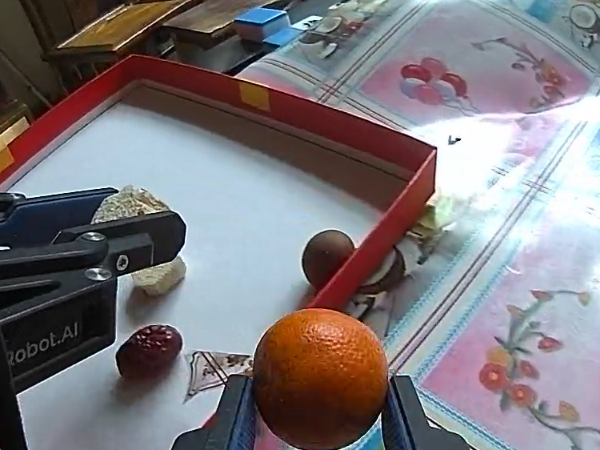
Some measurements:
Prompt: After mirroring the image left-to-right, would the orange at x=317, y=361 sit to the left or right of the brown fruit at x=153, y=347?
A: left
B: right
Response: A

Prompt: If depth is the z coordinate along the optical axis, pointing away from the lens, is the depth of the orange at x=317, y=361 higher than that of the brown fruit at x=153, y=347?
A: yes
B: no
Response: B

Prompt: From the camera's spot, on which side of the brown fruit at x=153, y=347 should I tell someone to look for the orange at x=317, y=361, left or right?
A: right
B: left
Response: A

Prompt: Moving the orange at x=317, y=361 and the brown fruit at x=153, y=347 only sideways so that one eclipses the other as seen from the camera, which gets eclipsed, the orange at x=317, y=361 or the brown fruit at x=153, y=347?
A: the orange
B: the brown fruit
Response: B

